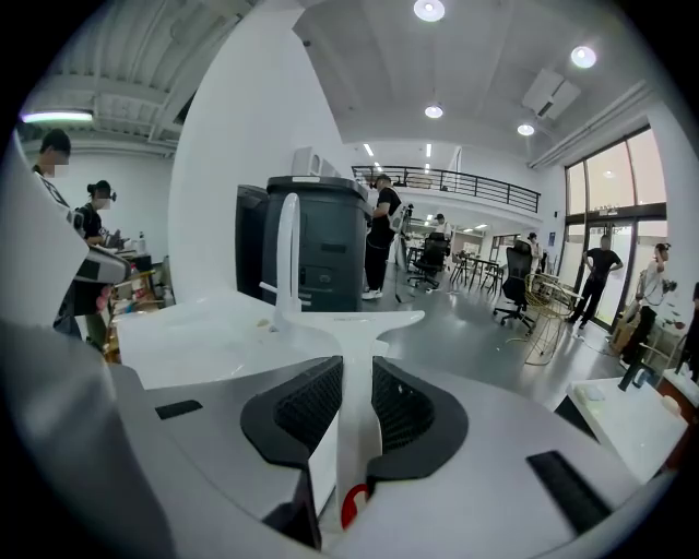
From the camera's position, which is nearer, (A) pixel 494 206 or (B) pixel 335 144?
(B) pixel 335 144

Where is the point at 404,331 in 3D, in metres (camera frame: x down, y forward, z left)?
(0.534, 1.593, -0.487)

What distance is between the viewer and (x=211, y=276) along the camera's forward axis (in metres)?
0.55

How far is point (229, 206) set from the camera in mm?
553

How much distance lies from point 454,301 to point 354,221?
237.0cm

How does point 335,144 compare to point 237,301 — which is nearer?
point 237,301

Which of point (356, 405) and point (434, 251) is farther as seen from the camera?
point (434, 251)

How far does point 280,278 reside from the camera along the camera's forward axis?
17.2 cm

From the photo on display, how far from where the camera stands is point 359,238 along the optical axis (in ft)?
2.66

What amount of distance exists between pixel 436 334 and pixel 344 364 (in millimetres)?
1720

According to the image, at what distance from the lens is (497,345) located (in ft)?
4.25

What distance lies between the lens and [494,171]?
12.434 feet

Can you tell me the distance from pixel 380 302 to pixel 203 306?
6.375 ft

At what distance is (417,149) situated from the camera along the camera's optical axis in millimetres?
4571

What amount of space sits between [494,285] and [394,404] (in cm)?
432.4

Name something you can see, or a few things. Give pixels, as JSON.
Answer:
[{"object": "squeegee", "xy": [352, 329]}]

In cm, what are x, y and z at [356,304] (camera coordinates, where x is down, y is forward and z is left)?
(14.0, 90.1, -0.1)

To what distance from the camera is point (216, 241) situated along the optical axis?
543 mm
